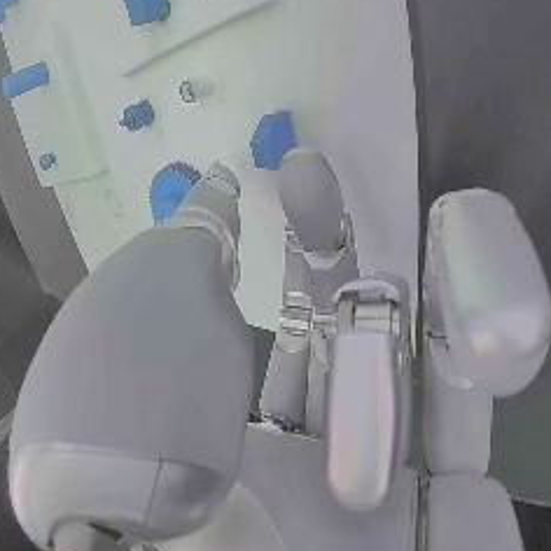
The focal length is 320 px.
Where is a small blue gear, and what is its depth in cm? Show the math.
Location: (173, 185)
Edges: (151, 211), (186, 164)
Span in the image = sqrt((186 - 151)**2 + (211 - 164)**2) = 59 px
True span ~ 3.8 cm
Distance = focal length * true span / span in the image = 320 * 3.8 / 59 = 20.6 cm
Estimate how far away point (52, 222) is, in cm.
41.9
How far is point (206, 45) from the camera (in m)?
0.147
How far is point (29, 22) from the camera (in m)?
0.224
